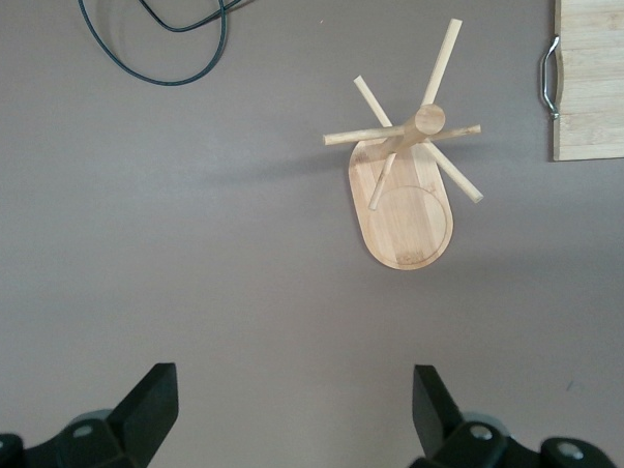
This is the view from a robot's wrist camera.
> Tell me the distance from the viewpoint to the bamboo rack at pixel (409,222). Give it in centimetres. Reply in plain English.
The distance from the camera to the bamboo rack at pixel (409,222) is 60.9cm.
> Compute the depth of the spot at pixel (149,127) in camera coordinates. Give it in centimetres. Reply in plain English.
In this image, the depth of the spot at pixel (149,127) is roughly 62.6cm.
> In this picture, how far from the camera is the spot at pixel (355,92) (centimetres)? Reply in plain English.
From the lens, the spot at pixel (355,92) is about 60.2cm away.
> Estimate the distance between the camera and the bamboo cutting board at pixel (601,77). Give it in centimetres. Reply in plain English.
The bamboo cutting board at pixel (601,77) appears at a camera distance of 56.4cm.
